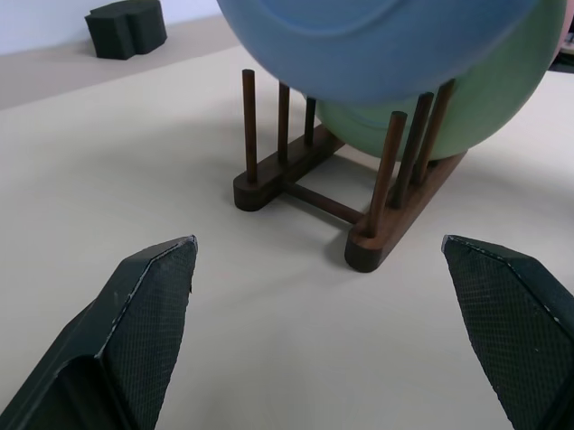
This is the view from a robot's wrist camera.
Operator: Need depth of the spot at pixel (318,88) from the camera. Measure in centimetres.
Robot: 19.5
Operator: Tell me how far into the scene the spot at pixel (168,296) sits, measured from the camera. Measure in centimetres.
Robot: 8.1
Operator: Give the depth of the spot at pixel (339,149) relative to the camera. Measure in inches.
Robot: 13.3
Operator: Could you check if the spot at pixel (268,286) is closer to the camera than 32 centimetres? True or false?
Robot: True
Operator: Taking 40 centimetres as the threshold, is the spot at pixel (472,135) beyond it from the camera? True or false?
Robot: False
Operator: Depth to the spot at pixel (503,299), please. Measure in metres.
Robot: 0.075
